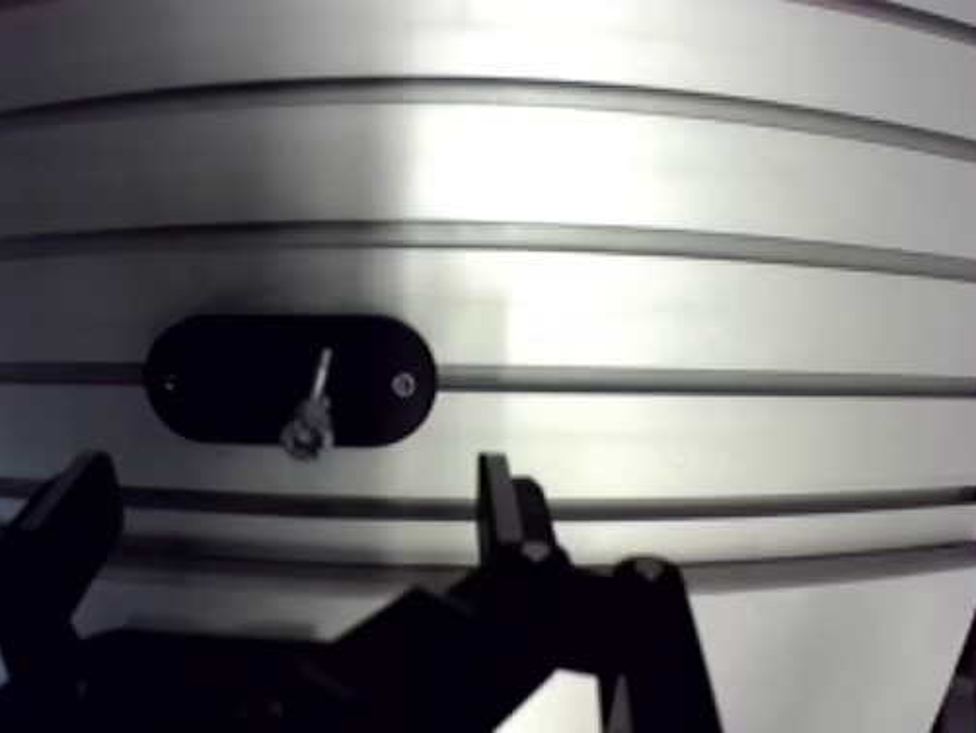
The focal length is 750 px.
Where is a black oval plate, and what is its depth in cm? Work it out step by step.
Pixel: (232, 363)
Edge pixels: (145, 381), (435, 381)
Size in pixels = 435 - 145 = 290 px
Actual size ≈ 10.3 cm
Distance from the camera = focal length * actual size / size in pixels = 750 * 10.3 / 290 = 26.6 cm
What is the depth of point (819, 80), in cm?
23.0
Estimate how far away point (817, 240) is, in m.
0.245
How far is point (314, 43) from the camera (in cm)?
23.3
